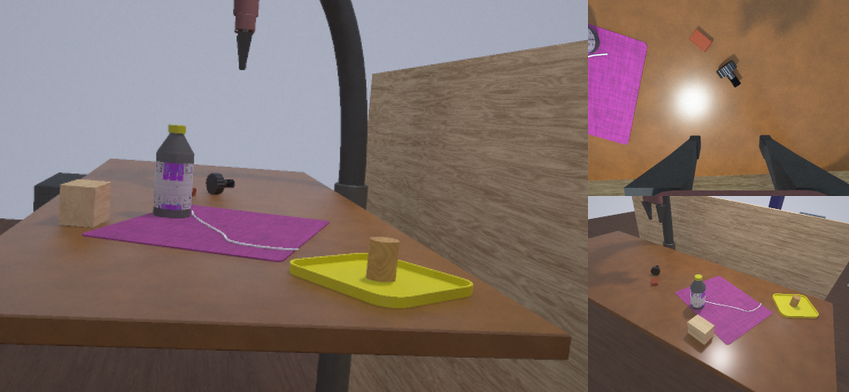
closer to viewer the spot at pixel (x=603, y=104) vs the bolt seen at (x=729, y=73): The bolt seen at (x=729, y=73)
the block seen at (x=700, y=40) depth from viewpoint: 38.6 centimeters
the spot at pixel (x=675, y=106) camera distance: 45.2 centimeters
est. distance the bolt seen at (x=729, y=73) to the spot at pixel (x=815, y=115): 27.0 centimeters
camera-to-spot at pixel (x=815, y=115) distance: 45.4 centimeters
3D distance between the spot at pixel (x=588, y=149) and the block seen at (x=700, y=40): 45.8 centimeters
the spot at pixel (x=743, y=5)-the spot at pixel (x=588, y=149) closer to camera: The spot at pixel (x=743, y=5)
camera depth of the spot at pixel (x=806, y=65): 41.7 centimeters
